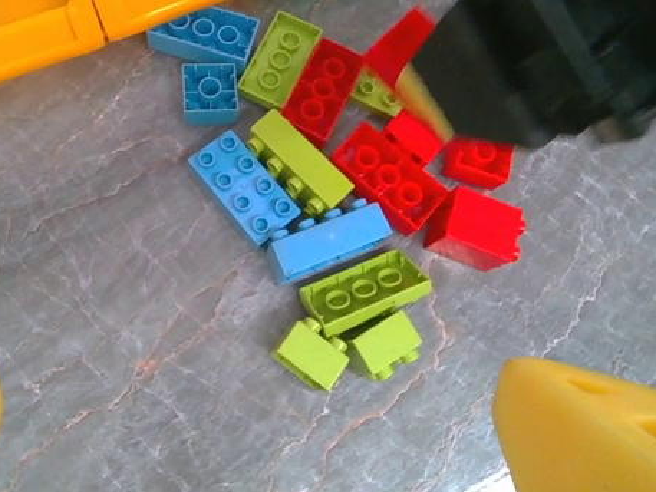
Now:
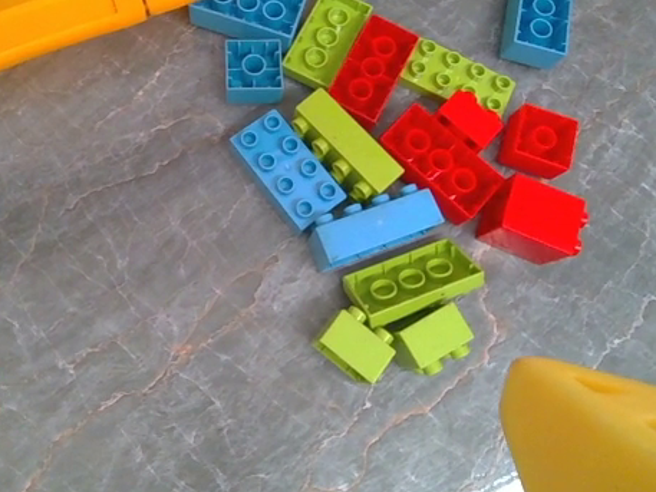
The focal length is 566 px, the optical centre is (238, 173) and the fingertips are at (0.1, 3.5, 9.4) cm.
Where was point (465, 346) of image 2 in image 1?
[415, 351]
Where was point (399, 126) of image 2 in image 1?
[349, 144]
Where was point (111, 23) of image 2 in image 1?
[70, 50]
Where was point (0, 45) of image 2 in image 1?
out of view
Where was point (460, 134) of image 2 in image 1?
[406, 149]
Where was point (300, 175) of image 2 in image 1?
[256, 193]
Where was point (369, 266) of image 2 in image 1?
[324, 277]
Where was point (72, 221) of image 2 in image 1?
[35, 243]
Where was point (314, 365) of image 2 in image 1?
[274, 375]
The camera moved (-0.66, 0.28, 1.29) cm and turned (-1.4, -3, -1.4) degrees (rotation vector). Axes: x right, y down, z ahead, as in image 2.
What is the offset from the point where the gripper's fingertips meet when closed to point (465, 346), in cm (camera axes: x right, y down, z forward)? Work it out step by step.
Same point in image 1: (415, 351)
Lens distortion: small
Corrected for the turn = (415, 351) rotated by (1.4, 3, 1.4) degrees = (442, 344)
Shift in x = 442 - 465 = -23 px
Pixels from centre = 442 - 238 = 204 px
Depth = (focal length × move right - pixels from centre × move ahead) / shift = (566 × (-0.66) - 204 × 1.29) / (-23) = (-373.56 - 263.16) / (-23) = -636.72 / (-23) = 27.7 cm
Right of the camera = (x - centre x) × depth / focal length = (465 - 238) × 27.7 / 566 = 11.1 cm
Down from the camera = (y - centre y) × depth / focal length = (346 - 173) × 27.7 / 566 = 8.5 cm
From the fingertips = (right, down, depth) - fingertips = (11.1, 8.5, 27.7) - (0.1, 3.5, 9.4) = (11.0, 5.0, 18.3) cm
Would closing now pinch that exact spot? no
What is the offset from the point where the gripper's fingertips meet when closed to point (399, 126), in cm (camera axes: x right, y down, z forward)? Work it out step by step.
Same point in image 1: (349, 144)
Lens distortion: small
Corrected for the turn = (349, 144) rotated by (1.4, 3, 1.4) degrees = (381, 133)
Shift in x = 381 - 399 = -18 px
Pixels from centre = 381 - 238 = 143 px
Depth = (focal length × move right - pixels from centre × move ahead) / shift = (566 × (-0.66) - 143 × 1.29) / (-18) = (-373.56 - 184.47) / (-18) = -558.03 / (-18) = 31.0 cm
Right of the camera = (x - centre x) × depth / focal length = (399 - 238) × 31.0 / 566 = 8.8 cm
Down from the camera = (y - centre y) × depth / focal length = (126 - 173) × 31.0 / 566 = -2.6 cm
From the fingertips = (right, down, depth) - fingertips = (8.8, -2.6, 31.0) - (0.1, 3.5, 9.4) = (8.7, -6.1, 21.6) cm
Would closing now pinch that exact spot? no
